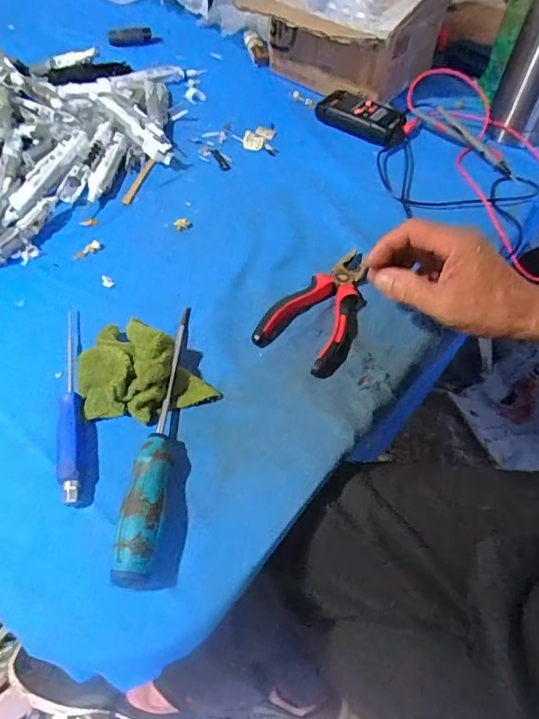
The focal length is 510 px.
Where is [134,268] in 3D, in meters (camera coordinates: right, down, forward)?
(-0.137, -0.093, 0.517)

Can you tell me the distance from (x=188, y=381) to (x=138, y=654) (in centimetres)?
20.1

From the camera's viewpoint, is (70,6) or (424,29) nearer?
(424,29)

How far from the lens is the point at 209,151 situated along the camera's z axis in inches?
25.27

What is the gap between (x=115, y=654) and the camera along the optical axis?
322 mm

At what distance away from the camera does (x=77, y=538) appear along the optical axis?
0.35 meters

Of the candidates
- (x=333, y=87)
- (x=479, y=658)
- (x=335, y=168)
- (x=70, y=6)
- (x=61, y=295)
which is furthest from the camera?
(x=70, y=6)

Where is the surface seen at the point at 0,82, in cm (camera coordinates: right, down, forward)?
(-34.7, -35.7, 65.5)

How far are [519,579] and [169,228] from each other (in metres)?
0.46

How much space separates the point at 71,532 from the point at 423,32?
0.74 metres

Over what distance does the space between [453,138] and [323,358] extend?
16.03 inches

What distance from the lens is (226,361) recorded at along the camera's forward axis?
0.45 meters

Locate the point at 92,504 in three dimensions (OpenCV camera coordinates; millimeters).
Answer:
(-129, 106, 371)

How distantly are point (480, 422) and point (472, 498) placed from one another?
2.208 ft

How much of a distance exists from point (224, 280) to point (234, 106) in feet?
1.08

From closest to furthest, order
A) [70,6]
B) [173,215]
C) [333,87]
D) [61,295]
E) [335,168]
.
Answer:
1. [61,295]
2. [173,215]
3. [335,168]
4. [333,87]
5. [70,6]

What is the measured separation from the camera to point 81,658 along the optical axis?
0.32 m

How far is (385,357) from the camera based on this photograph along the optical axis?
45.6cm

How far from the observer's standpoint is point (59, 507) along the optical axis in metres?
0.37

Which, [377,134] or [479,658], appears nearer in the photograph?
[479,658]

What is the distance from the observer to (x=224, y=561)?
355 mm

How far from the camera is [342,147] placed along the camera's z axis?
65.8 centimetres

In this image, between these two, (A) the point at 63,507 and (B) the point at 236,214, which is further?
(B) the point at 236,214
